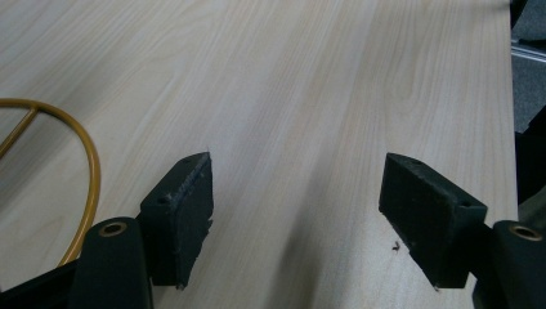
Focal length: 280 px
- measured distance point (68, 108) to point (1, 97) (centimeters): 5.1
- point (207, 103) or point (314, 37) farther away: point (314, 37)
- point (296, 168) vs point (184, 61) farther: point (184, 61)
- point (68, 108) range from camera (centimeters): 18.9
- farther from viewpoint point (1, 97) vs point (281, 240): point (1, 97)
